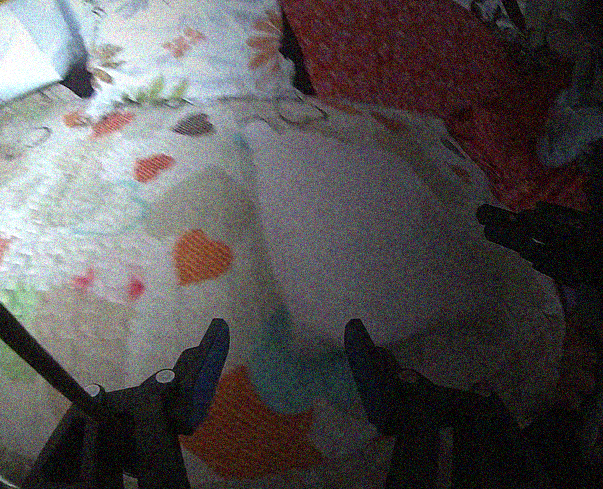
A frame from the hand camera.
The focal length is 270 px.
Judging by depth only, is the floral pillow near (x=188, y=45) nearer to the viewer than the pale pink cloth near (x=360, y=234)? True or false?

False.

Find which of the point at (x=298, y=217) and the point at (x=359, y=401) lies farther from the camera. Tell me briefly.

The point at (x=298, y=217) is deeper.

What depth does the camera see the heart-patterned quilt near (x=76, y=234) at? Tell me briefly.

201 millimeters from the camera.

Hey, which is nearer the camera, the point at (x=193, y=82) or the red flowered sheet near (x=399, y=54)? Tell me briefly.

The point at (x=193, y=82) sits closer.

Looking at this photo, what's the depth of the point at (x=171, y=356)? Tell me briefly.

Close to 157 millimeters.

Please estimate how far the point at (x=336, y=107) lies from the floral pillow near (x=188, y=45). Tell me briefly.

I get 325 millimeters.

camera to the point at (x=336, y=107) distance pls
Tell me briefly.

That's 503 millimeters.

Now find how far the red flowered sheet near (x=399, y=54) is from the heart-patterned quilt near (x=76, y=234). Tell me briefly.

approx 735 millimeters

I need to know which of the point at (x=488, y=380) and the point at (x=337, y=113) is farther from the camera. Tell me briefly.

The point at (x=337, y=113) is further away.

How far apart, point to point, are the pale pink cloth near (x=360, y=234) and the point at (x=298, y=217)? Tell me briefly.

Around 53 millimeters.

